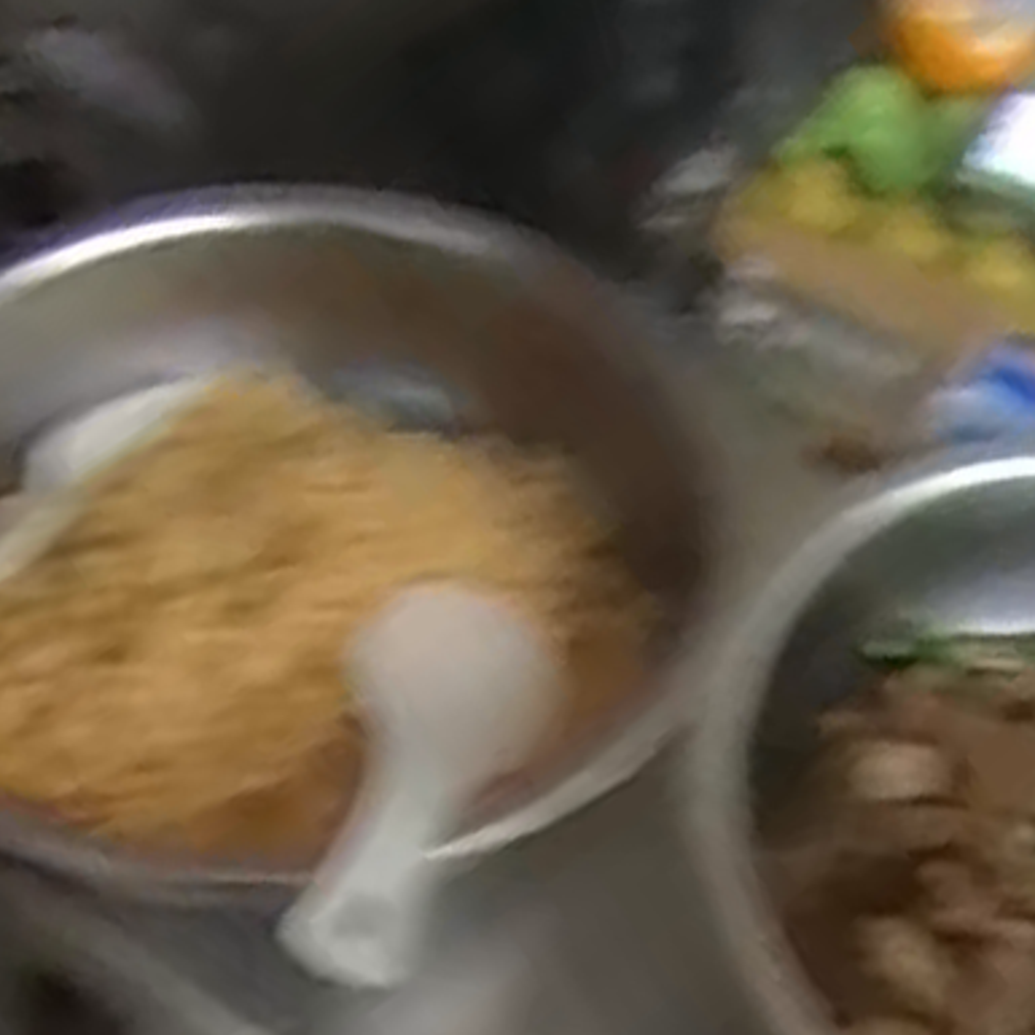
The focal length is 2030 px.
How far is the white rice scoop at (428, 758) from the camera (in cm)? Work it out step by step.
Opposite edges: (501, 594), (290, 956)
Real size ≈ 13.8 cm
Size in the image = √((501 − 290)² + (956 − 594)²) = 419 px
Depth = focal length × real size / size in the image = 2030 × 13.8 / 419 = 66.9 cm
